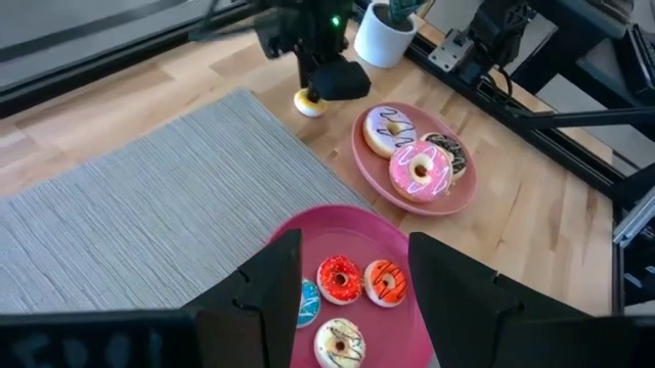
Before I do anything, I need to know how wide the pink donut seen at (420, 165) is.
81 mm

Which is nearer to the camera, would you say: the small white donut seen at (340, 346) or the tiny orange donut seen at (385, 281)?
the small white donut

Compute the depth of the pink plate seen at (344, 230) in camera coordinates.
395 mm

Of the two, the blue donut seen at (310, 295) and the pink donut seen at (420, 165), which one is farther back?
the pink donut

